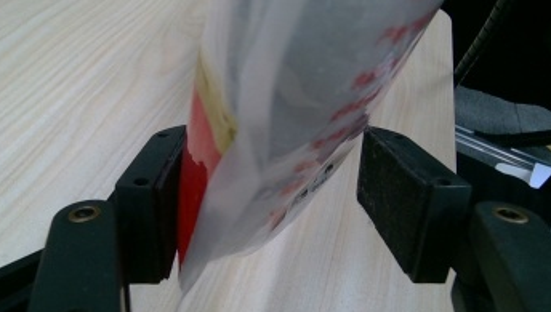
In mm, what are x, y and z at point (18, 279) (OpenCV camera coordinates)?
(-49, 24, 64)

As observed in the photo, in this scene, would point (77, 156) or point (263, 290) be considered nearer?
point (263, 290)

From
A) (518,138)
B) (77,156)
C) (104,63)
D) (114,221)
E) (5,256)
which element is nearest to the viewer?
(114,221)

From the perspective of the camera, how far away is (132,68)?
0.873 ft

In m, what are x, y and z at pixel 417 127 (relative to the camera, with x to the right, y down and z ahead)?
(0.119, -0.024, 0.301)

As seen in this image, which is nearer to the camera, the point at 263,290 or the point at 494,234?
the point at 494,234

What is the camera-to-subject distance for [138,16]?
1.011 feet

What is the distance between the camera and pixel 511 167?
1.131 metres

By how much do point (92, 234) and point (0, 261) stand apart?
0.485ft

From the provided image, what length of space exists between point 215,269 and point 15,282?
13.1 centimetres

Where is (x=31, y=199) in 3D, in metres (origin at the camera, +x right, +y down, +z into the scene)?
(-0.137, 0.024, 0.186)

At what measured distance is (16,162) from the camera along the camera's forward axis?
0.645 feet

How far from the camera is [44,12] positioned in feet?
0.928

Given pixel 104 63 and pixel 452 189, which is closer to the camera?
pixel 452 189

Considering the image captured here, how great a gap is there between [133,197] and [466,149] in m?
1.394

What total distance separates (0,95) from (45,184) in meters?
0.084

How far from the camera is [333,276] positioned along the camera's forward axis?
0.202 metres

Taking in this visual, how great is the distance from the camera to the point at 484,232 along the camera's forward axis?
0.237 feet

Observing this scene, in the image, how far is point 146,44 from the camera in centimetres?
28.8

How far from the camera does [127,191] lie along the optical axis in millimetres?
73

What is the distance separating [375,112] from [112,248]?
27.0cm

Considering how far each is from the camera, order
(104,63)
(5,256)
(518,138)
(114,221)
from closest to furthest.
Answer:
(114,221) < (5,256) < (104,63) < (518,138)

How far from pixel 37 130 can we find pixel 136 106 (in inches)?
2.53
